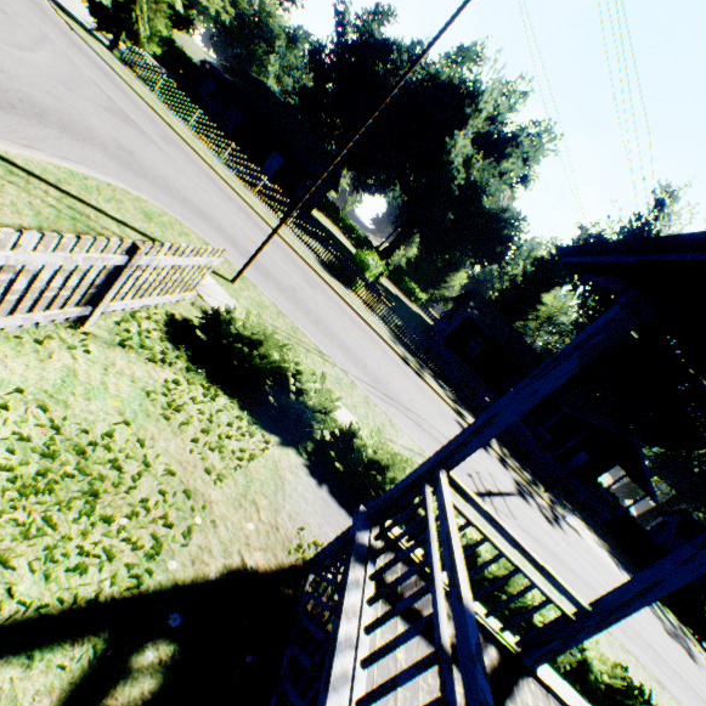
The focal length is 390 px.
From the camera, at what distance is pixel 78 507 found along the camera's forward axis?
3.15 meters

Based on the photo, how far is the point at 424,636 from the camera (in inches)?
142

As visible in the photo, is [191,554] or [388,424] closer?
[191,554]

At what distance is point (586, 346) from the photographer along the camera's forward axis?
11.8 feet

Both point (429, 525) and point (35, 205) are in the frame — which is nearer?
point (429, 525)

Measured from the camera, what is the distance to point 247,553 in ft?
13.3

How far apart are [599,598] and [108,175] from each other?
1147cm

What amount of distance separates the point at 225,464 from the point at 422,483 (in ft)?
8.03

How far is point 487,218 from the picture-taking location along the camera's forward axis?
40560 millimetres

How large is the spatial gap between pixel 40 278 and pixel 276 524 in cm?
359

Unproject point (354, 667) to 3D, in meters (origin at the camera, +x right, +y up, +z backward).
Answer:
(0.01, -2.18, -2.62)

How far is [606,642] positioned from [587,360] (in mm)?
11582

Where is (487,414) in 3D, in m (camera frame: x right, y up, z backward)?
(1.35, -0.63, -3.90)

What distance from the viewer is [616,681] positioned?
6.93 metres

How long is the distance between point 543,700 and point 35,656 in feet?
16.5

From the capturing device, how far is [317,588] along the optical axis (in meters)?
4.05

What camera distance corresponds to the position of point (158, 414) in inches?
180

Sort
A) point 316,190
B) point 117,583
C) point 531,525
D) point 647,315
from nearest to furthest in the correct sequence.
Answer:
point 117,583, point 647,315, point 531,525, point 316,190

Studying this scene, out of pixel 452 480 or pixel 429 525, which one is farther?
pixel 452 480

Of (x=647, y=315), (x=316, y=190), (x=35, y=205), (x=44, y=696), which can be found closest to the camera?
(x=44, y=696)

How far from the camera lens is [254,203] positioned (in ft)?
65.8

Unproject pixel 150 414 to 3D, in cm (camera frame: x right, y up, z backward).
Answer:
(-236, -73, -447)

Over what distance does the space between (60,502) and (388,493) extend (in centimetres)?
302
